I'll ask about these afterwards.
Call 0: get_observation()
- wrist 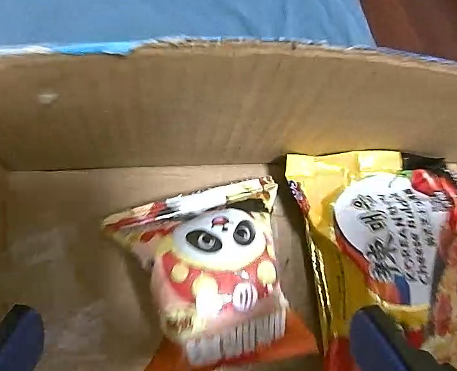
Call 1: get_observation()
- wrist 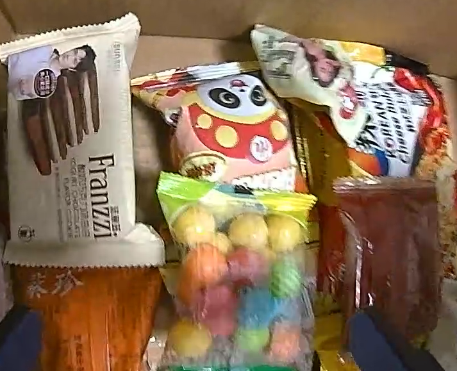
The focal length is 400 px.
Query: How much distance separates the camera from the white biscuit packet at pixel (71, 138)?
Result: 16.1 cm.
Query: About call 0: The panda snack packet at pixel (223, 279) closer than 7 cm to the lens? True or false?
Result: False.
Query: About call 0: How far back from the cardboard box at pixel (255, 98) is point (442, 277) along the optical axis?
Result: 3.0 cm.
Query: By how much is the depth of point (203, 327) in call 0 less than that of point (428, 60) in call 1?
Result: 7.6 cm.
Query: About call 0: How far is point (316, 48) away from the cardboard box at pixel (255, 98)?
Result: 3.4 cm.
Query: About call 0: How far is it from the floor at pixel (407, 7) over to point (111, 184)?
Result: 177.1 cm.
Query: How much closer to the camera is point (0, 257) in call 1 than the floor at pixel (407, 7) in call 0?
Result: 135.3 cm.
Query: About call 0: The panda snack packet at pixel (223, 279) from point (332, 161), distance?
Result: 8.9 cm.
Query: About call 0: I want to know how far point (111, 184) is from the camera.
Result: 20.0 cm.
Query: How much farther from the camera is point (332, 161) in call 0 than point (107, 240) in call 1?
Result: 4.1 cm.
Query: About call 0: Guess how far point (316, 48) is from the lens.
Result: 12.2 cm.
